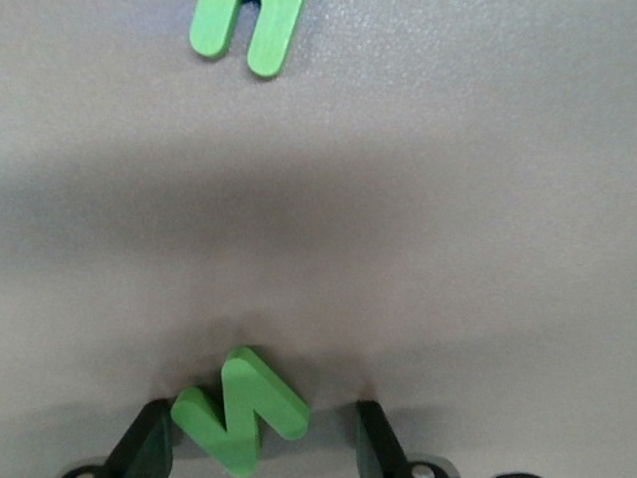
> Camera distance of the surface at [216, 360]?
0.15 m.
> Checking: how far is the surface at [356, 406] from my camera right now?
0.15 m.
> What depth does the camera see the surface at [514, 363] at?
0.15 m.
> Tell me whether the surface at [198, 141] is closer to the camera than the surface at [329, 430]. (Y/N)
Y.
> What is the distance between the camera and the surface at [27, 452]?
0.15 m.
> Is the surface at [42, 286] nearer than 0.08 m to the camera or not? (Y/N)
N.
